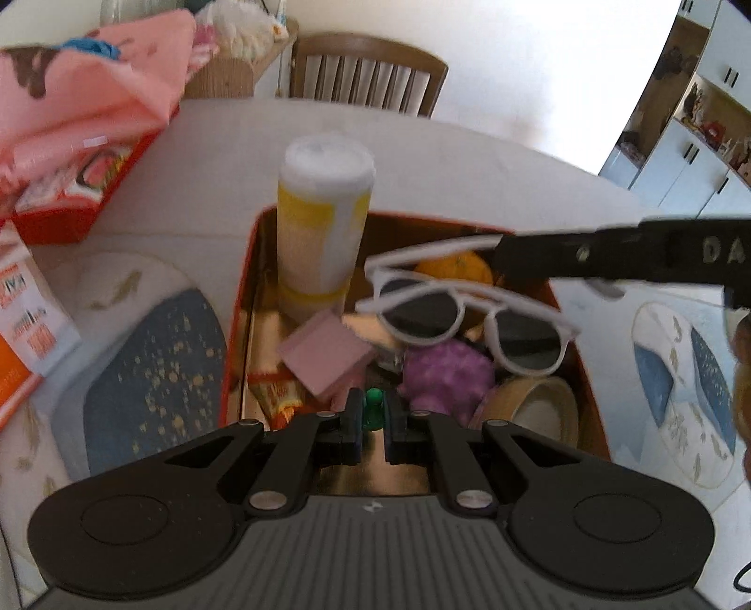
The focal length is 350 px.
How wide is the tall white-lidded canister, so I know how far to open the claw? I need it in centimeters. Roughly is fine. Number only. 4
